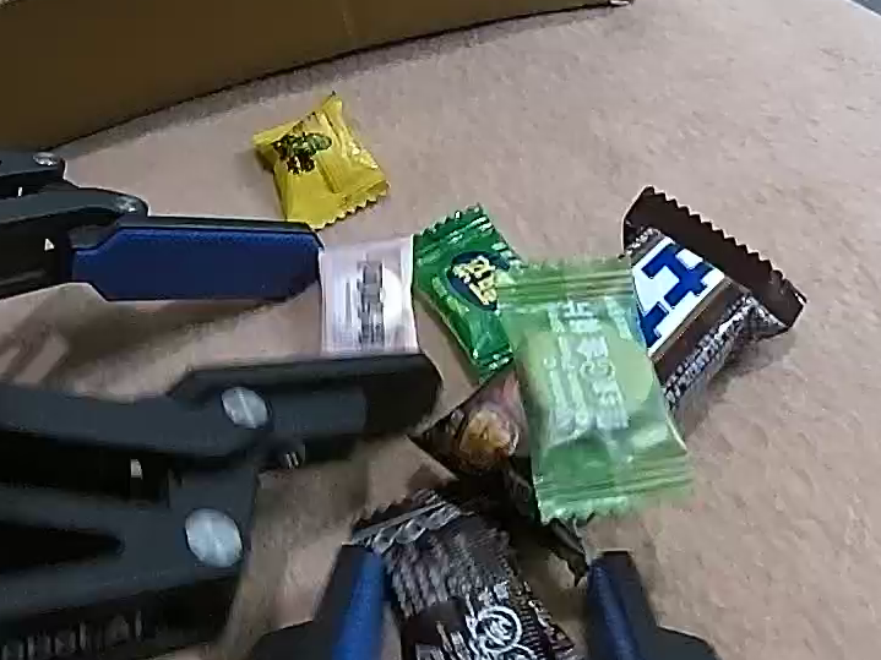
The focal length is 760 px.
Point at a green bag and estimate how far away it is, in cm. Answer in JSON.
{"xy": [608, 450], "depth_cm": 11.3}
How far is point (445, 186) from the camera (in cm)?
18.9
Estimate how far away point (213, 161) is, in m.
0.209
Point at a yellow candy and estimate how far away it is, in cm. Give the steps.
Pixel: (322, 173)
Edges: (277, 188), (360, 143)
Apparent span = √((360 − 277)² + (188 − 143)²) = 94 px
True span ≈ 2.5 cm
Depth = focal length × true span / apparent span = 760 × 2.5 / 94 = 20.2 cm
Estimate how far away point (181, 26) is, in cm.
20.7
